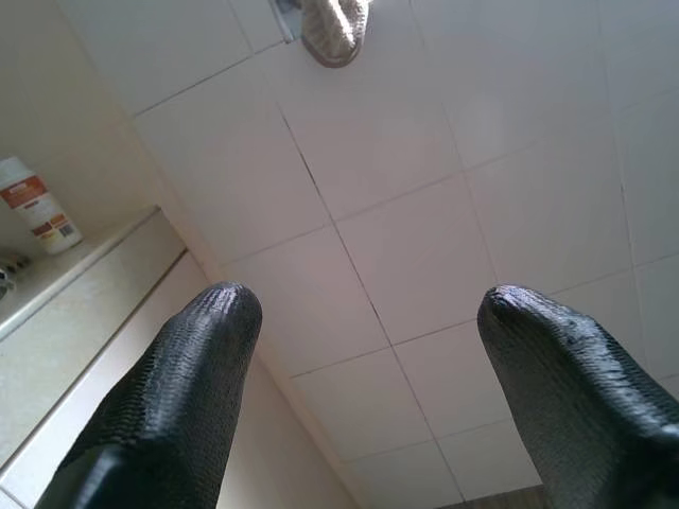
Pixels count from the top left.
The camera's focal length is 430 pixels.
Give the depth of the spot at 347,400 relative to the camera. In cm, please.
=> 80.0 cm
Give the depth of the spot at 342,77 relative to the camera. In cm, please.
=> 52.1 cm
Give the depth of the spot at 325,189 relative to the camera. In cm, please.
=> 59.4 cm
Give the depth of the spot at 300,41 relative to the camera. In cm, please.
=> 50.5 cm
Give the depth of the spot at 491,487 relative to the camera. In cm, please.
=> 91.0 cm
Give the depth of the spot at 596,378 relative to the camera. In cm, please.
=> 6.2 cm
